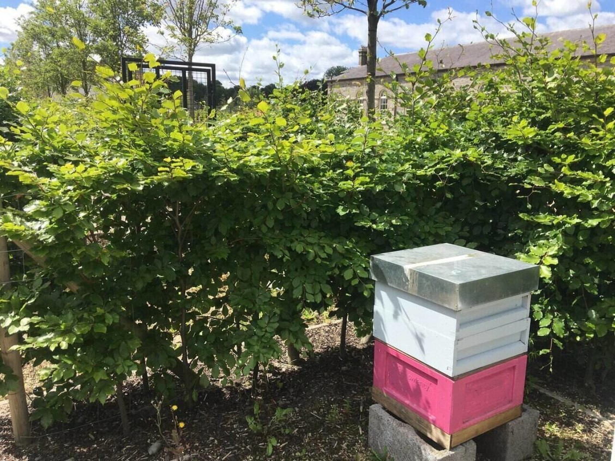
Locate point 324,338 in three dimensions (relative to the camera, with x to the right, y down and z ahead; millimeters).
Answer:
(158, 988, 4023)

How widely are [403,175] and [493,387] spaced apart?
1350 mm

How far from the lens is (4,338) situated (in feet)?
8.18

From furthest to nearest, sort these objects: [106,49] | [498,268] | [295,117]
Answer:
1. [106,49]
2. [295,117]
3. [498,268]

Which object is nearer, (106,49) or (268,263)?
(268,263)

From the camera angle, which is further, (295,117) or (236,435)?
(295,117)

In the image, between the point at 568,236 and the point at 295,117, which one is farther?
the point at 295,117

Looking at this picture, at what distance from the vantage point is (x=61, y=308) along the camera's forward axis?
90.5 inches

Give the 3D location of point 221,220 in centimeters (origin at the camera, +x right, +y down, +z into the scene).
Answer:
(-48, -6, 248)

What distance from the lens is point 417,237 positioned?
9.52 ft

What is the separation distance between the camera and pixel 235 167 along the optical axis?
7.39 feet

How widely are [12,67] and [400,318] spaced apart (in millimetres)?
2844

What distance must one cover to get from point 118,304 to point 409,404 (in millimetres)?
1613

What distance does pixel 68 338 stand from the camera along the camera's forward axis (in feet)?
6.61

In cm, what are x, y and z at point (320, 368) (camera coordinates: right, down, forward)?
(10, 108, 345)

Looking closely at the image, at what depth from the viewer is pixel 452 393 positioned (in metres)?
2.02

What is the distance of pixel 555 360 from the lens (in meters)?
3.46

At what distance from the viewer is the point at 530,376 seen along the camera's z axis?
10.8 ft

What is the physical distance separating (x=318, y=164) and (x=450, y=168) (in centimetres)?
95

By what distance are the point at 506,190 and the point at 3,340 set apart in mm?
3323

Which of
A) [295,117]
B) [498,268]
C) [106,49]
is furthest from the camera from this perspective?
[106,49]

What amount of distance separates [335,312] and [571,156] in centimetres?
176

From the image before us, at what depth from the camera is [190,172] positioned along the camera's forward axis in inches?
85.7
